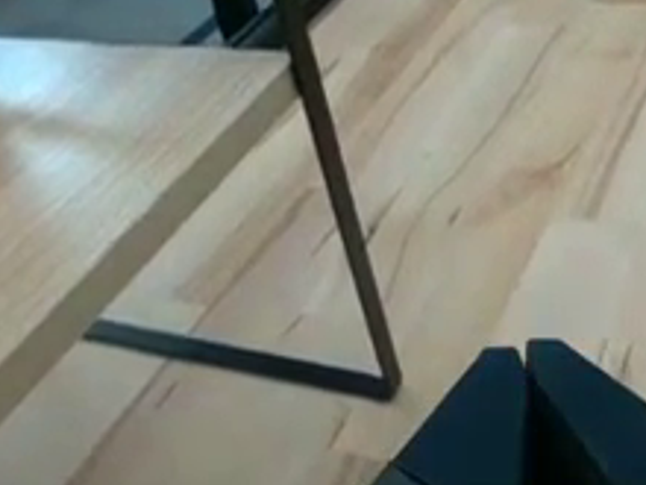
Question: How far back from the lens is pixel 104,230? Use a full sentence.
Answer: The distance between the camera and pixel 104,230 comes out to 230 mm.

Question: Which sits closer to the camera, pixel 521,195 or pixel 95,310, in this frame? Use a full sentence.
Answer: Of the two, pixel 521,195 and pixel 95,310, the one nearest the camera is pixel 95,310.

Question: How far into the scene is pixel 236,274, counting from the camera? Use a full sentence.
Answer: The range from the camera to pixel 236,274 is 449 mm.

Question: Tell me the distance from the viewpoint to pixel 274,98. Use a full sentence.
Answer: Relative to the camera, pixel 274,98 sits at a depth of 274 mm.

